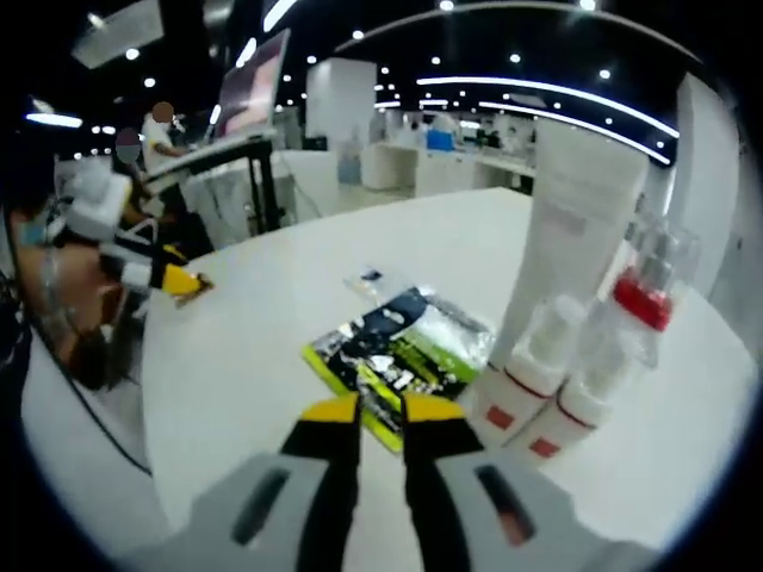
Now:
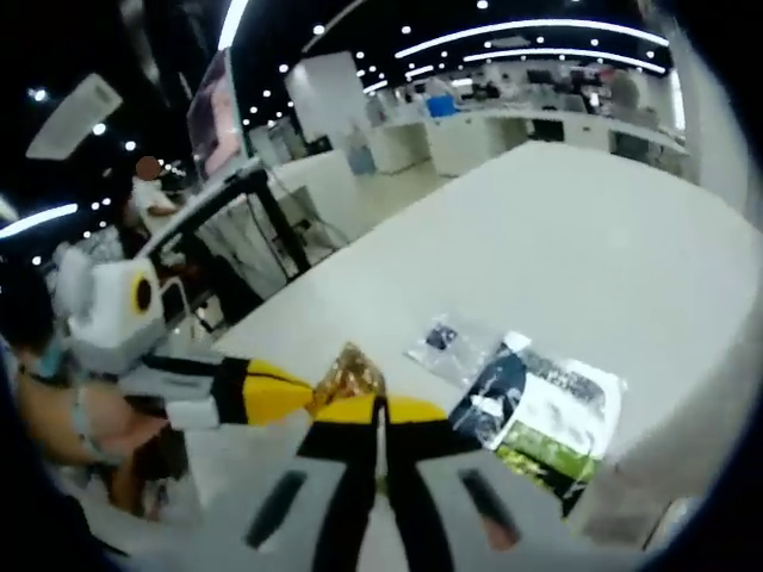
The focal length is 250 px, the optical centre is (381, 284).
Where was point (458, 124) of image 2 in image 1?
[449, 161]
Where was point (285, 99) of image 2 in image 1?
[300, 89]
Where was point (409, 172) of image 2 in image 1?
[390, 193]
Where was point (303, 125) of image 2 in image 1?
[308, 120]
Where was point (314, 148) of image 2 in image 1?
[310, 144]
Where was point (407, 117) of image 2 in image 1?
[404, 141]
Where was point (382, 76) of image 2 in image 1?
[397, 97]
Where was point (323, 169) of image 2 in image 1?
[313, 166]
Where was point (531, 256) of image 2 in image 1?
[456, 251]
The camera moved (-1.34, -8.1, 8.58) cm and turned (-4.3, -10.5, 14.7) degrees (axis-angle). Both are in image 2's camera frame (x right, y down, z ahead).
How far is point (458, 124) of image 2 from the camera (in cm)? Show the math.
Match in image 1: (449, 161)
Lens distortion: too large to triangulate
Depth ≈ 200.1 cm
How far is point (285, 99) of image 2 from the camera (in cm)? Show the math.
Match in image 1: (300, 89)
Lens distortion: too large to triangulate
Depth ≈ 331.3 cm
